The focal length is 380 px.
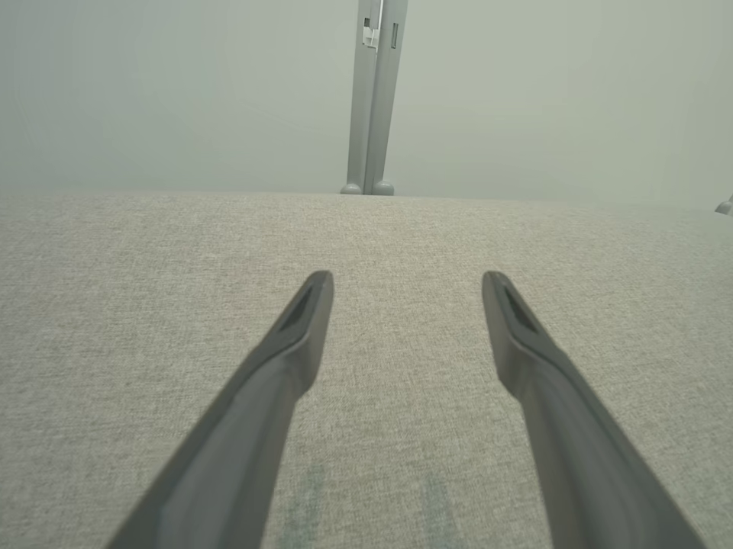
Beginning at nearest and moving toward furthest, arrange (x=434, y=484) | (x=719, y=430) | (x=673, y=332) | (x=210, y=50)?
(x=434, y=484) → (x=719, y=430) → (x=673, y=332) → (x=210, y=50)

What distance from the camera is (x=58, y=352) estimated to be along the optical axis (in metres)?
0.18

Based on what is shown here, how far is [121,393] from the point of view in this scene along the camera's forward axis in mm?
169

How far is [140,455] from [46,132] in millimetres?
620

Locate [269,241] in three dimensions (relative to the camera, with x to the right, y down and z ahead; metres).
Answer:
(-0.068, -0.024, 0.273)

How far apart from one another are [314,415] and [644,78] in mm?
868

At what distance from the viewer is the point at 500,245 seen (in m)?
0.30

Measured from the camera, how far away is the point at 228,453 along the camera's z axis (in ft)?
0.21

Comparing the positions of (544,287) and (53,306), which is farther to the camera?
(544,287)

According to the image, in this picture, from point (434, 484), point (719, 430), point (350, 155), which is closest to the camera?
point (434, 484)

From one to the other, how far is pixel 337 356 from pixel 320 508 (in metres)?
0.07

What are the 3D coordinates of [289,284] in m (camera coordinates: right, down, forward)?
(-0.047, 0.006, 0.235)

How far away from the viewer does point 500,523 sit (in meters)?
0.14

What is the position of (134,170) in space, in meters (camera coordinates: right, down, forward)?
(-0.368, -0.166, 0.608)

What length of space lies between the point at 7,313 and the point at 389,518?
0.21 meters

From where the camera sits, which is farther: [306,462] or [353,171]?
[353,171]

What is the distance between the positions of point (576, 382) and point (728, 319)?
0.966 feet

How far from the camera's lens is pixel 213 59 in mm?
533

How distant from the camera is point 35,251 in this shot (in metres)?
0.24

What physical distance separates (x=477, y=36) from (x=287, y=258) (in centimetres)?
54.5

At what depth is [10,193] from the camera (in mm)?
317

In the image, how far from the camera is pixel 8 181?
1.916 feet

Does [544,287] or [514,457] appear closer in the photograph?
[514,457]
